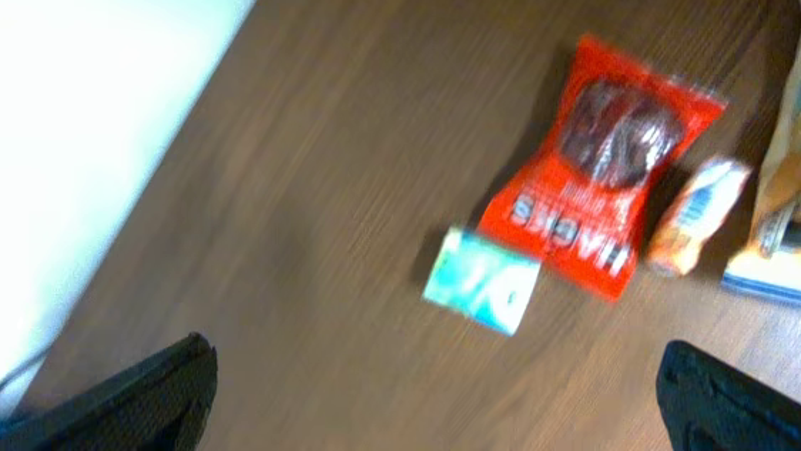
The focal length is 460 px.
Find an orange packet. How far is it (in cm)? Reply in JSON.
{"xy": [563, 214], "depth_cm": 33.0}
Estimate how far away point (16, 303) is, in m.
0.450
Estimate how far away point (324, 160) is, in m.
0.424
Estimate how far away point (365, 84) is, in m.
0.421
